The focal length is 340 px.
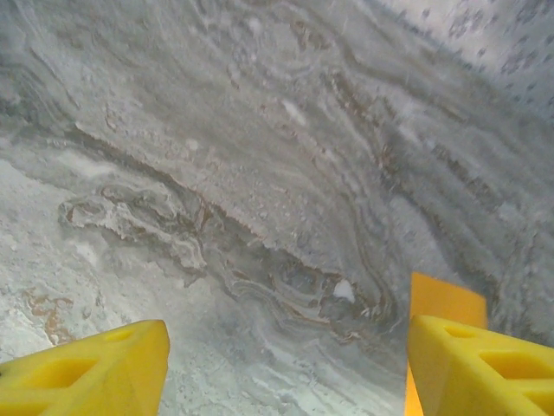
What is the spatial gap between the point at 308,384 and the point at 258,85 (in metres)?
0.271

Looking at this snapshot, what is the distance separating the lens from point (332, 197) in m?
0.327

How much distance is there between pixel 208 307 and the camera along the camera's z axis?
243 millimetres

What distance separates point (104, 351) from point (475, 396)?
0.075 meters

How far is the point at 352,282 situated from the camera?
0.991 ft

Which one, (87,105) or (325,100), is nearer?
(87,105)

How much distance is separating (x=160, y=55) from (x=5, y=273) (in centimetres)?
21.0

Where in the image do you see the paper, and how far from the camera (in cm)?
(443, 303), 33.8 cm

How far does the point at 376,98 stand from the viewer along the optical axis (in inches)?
16.03

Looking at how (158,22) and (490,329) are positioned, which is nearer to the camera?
(158,22)

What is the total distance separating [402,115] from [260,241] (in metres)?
0.257

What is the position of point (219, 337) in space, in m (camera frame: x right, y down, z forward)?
(-0.044, 0.091, 0.239)

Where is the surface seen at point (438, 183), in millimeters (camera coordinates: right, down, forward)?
(186, -30, 400)

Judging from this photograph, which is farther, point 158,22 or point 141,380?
point 158,22

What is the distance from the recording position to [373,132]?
384 millimetres

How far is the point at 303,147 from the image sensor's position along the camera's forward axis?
33.3cm

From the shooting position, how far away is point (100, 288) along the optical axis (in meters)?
0.220

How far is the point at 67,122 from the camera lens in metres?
0.248
